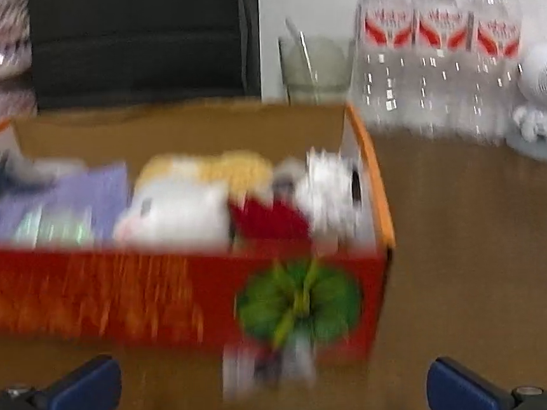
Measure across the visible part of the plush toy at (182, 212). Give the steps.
True size ≈ 5.6 cm
Opposite edges: (126, 210), (229, 214)
Size in the image = √((229 − 126)² + (214 − 210)²) = 103 px
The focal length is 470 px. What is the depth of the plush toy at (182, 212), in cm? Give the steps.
Depth = focal length × true size / size in the image = 470 × 5.6 / 103 = 25.6 cm
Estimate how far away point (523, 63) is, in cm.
45.4
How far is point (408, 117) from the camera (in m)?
0.526
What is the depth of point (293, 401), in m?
0.216
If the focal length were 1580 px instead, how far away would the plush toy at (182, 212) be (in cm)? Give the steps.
Depth = focal length × true size / size in the image = 1580 × 5.6 / 103 = 85.9 cm
